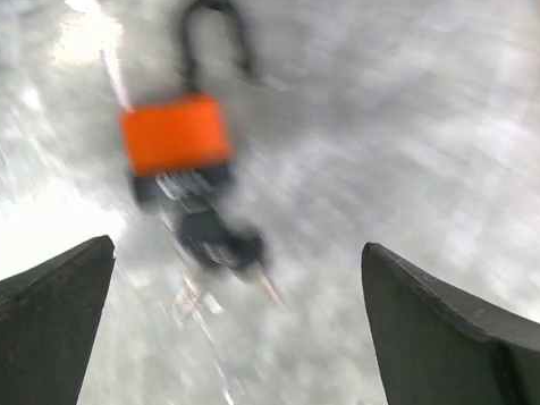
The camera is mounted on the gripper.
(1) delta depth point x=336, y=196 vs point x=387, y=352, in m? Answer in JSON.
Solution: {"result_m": 0.112}
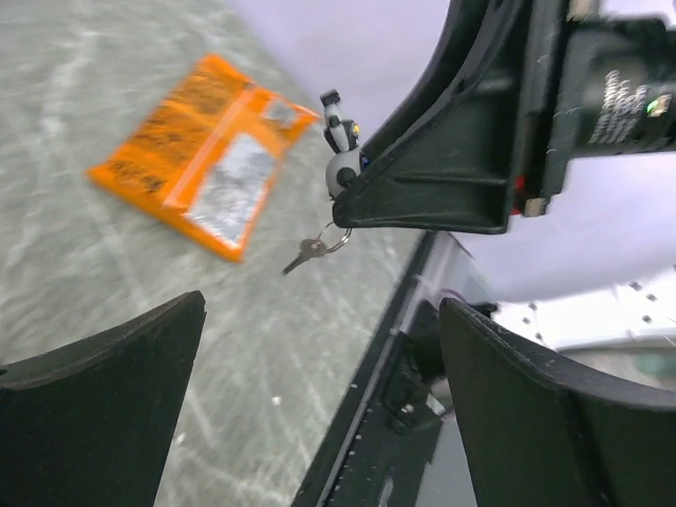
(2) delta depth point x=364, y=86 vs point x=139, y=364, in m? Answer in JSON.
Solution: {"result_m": 0.579}
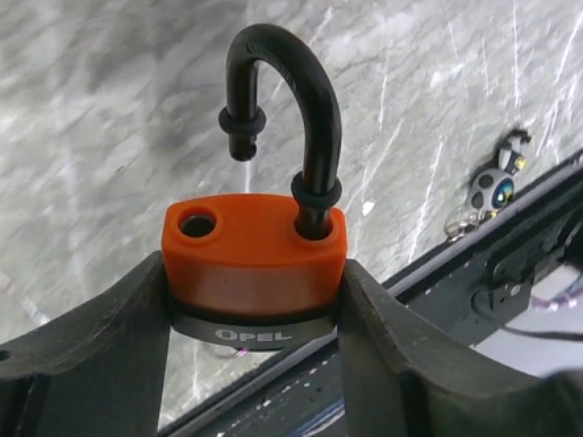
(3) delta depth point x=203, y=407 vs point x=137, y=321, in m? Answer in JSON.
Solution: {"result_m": 0.232}
